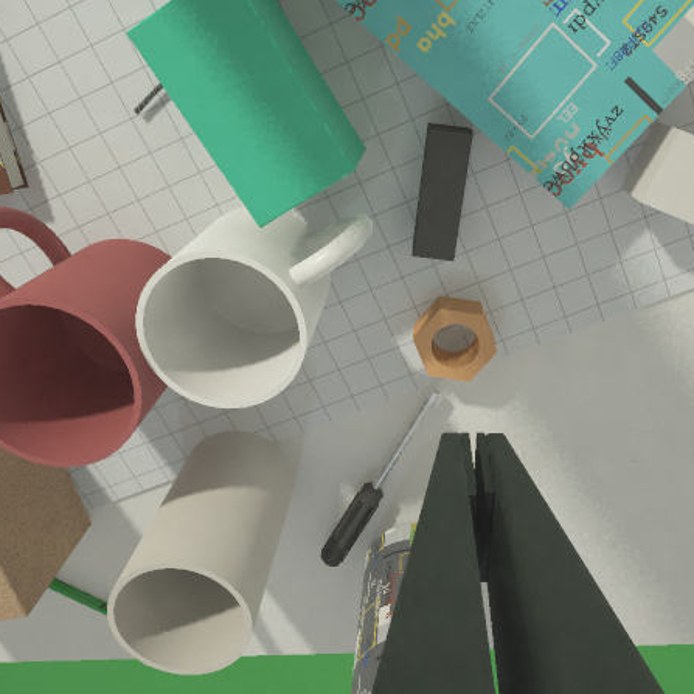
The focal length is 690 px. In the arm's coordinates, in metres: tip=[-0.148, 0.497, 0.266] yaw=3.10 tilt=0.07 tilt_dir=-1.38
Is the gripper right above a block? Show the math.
Block: pixel (441, 191)
Going straight down, the gripper lands at: (438, 185)
Offset right in the picture ≈ 0.002 m
Offset up in the picture ≈ -0.004 m
Picture right, in the arm's axes = (cos(yaw), sin(yaw)) = (cos(3.10), sin(3.10)) = (-0.999, 0.042)
Picture up, in the arm's axes = (-sin(yaw), cos(yaw)) = (-0.042, -0.999)
Move = offset right × picture right + offset up × picture up = 0.002 × (-0.999, 0.042) + (-0.004) × (-0.042, -0.999) = (-0.002, 0.004) m
New position = tip + move = (-0.148, 0.497) + (-0.002, 0.004) = (-0.150, 0.501) m
Length of the move = √((-0.002)² + 0.004²) = 0.004 m
Lined up (within 0.02 m)? 0.004 < 0.02, so yes
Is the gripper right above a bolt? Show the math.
Bolt: pixel (148, 98)
Going straight down, the gripper lands at: (438, 185)
Offset right in the picture ≈ -0.140 m
Offset up in the picture ≈ 0.036 m
Picture right, in the arm's axes = (cos(yaw), sin(yaw)) = (cos(3.10), sin(3.10)) = (-0.999, 0.042)
Picture up, in the arm's axes = (-sin(yaw), cos(yaw)) = (-0.042, -0.999)
Move = offset right × picture right + offset up × picture up = -0.140 × (-0.999, 0.042) + 0.036 × (-0.042, -0.999) = (0.138, -0.042) m
New position = tip + move = (-0.148, 0.497) + (0.138, -0.042) = (-0.010, 0.455) m
Length of the move = √(0.138² + (-0.042)²) = 0.144 m
Lined up (within 0.02 m)? 0.144 ≥ 0.02, so no
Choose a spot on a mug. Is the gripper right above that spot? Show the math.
Mug: pixel (236, 309)
Going straight down, the gripper lands at: (438, 185)
Offset right in the picture ≈ -0.106 m
Offset up in the picture ≈ -0.071 m
Picture right, in the arm's axes = (cos(yaw), sin(yaw)) = (cos(3.10), sin(3.10)) = (-0.999, 0.042)
Picture up, in the arm's axes = (-sin(yaw), cos(yaw)) = (-0.042, -0.999)
Move = offset right × picture right + offset up × picture up = -0.106 × (-0.999, 0.042) + (-0.071) × (-0.042, -0.999) = (0.109, 0.066) m
New position = tip + move = (-0.148, 0.497) + (0.109, 0.066) = (-0.039, 0.563) m
Length of the move = √(0.109² + 0.066²) = 0.127 m
Lined up (within 0.02 m)? 0.127 ≥ 0.02, so no
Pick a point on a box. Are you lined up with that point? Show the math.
Box: pixel (249, 90)
Going straight down, the gripper lands at: (438, 185)
Offset right in the picture ≈ -0.077 m
Offset up in the picture ≈ 0.045 m
Picture right, in the arm's axes = (cos(yaw), sin(yaw)) = (cos(3.10), sin(3.10)) = (-0.999, 0.042)
Picture up, in the arm's axes = (-sin(yaw), cos(yaw)) = (-0.042, -0.999)
Move = offset right × picture right + offset up × picture up = -0.077 × (-0.999, 0.042) + 0.045 × (-0.042, -0.999) = (0.075, -0.048) m
New position = tip + move = (-0.148, 0.497) + (0.075, -0.048) = (-0.073, 0.449) m
Length of the move = √(0.075² + (-0.048)²) = 0.089 m
Lined up (within 0.02 m)? 0.089 ≥ 0.02, so no
